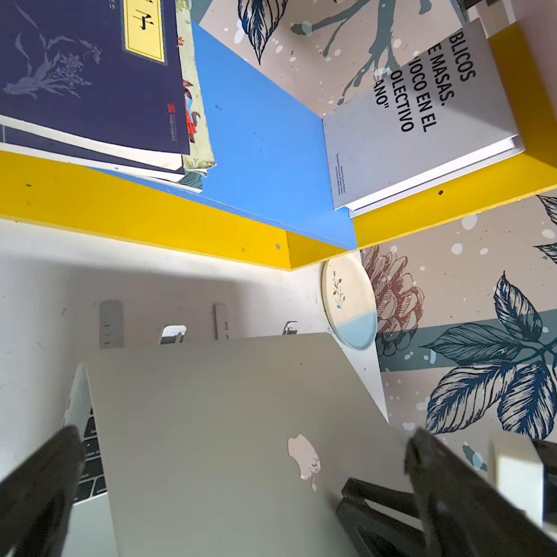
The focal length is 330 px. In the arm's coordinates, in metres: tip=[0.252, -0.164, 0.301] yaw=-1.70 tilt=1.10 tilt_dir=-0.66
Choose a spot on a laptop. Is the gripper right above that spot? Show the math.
Laptop: at (239, 428)
Where the gripper would land: (9, 420)
Gap right in the image: about 0.112 m
Gap up in the image: about -0.005 m
Image right, in the arm's axes = (cos(yaw), sin(yaw)) = (cos(-1.70), sin(-1.70)) = (-0.129, -0.992)
Image up, in the arm's axes = (-sin(yaw), cos(yaw)) = (0.992, -0.129)
Move = gap right * image right + gap up * image up = 0.112 * (-0.129, -0.992) + (-0.005) * (0.992, -0.129) = (-0.019, -0.110) m
Target = tip + move = (0.252, -0.164) + (-0.019, -0.110) = (0.233, -0.274) m
Distance to move = sqrt((-0.019)^2 + (-0.110)^2) = 0.112 m
Lined up (within 0.02 m)? 0.112 >= 0.02, so no
